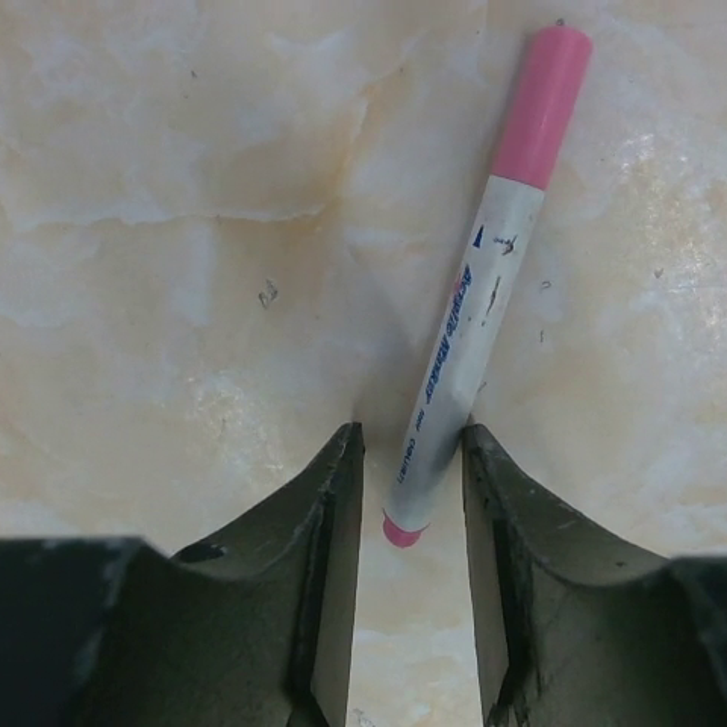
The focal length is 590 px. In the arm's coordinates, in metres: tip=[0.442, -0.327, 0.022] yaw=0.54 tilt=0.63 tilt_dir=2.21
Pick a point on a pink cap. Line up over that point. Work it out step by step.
Pink cap: at (553, 68)
Where the gripper would land: (416, 440)
Gap right in the image ≈ 0.029 m
Gap up in the image ≈ 0.084 m
Image right, in the arm's axes = (cos(yaw), sin(yaw)) = (cos(0.54), sin(0.54)) = (0.858, 0.514)
Image up, in the arm's axes = (-sin(yaw), cos(yaw)) = (-0.514, 0.858)
Move = gap right × image right + gap up × image up = 0.029 × (0.858, 0.514) + 0.084 × (-0.514, 0.858) = (-0.018, 0.087) m
New position = tip + move = (0.442, -0.327) + (-0.018, 0.087) = (0.424, -0.240) m
Length of the move = √((-0.018)² + 0.087²) = 0.089 m
Lined up to begin with (within 0.02 m)? 0.089 ≥ 0.02, so no
